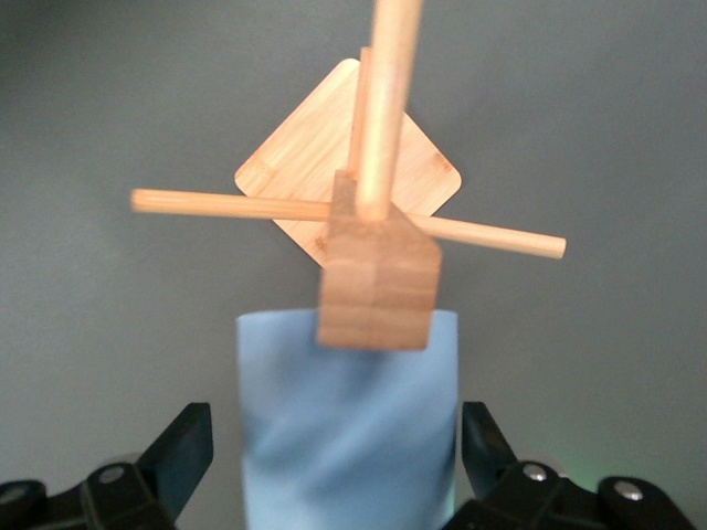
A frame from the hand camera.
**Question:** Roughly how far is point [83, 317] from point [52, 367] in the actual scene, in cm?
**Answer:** 7.0 centimetres.

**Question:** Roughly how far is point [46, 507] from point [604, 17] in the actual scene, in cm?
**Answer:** 51.8 centimetres.

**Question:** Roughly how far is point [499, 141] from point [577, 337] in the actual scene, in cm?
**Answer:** 23.6 centimetres.

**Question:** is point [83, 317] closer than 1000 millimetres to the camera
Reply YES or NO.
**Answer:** YES.

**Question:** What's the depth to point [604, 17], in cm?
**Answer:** 39.8 centimetres.

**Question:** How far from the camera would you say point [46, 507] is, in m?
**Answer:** 0.099 metres.

